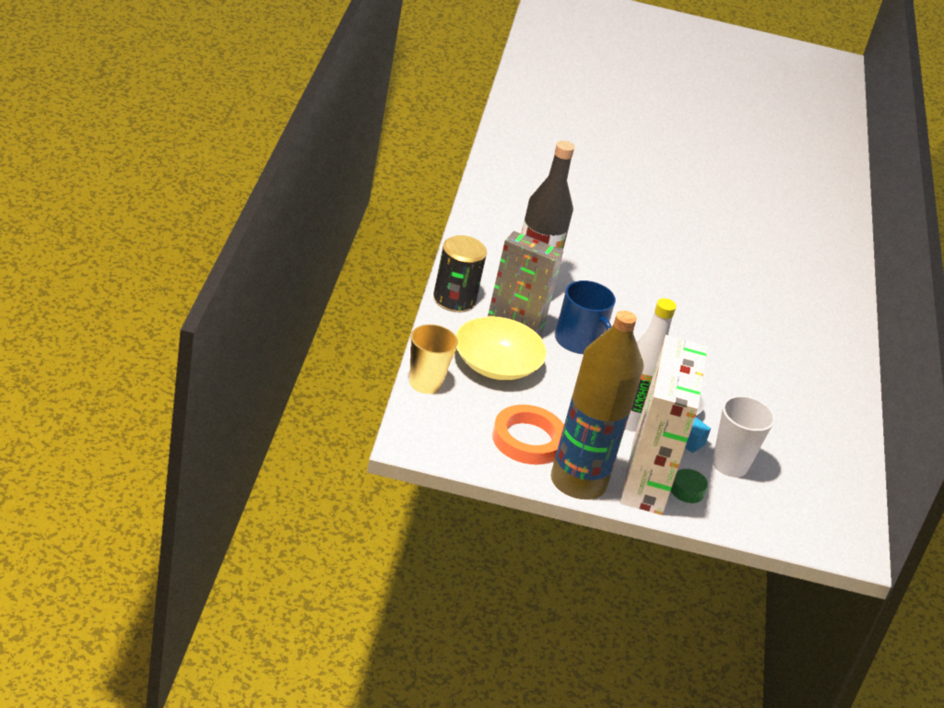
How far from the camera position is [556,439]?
2589 mm

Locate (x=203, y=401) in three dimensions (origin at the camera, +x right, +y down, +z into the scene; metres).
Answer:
(-0.416, 0.073, 2.630)

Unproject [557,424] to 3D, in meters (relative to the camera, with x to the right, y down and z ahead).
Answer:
(0.131, 0.109, 2.617)

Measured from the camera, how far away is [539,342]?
2756 mm

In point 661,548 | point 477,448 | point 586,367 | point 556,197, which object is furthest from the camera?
point 661,548

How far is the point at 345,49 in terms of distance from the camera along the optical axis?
324.7 centimetres

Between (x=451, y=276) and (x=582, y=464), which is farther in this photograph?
(x=451, y=276)

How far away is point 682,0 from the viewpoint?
5644 millimetres

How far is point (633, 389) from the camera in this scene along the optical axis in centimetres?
241.7

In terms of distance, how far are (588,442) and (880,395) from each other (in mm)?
665

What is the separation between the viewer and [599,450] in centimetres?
246.8

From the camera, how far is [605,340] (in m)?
2.389

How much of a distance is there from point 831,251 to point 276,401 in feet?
3.788

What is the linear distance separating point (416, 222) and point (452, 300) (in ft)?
4.989

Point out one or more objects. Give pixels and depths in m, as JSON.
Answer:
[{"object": "box", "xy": [665, 425], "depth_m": 2.433}, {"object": "cup", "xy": [430, 357], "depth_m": 2.600}]

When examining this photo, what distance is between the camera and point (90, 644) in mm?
3061

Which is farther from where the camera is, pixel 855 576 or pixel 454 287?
pixel 454 287

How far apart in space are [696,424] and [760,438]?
4.79 inches
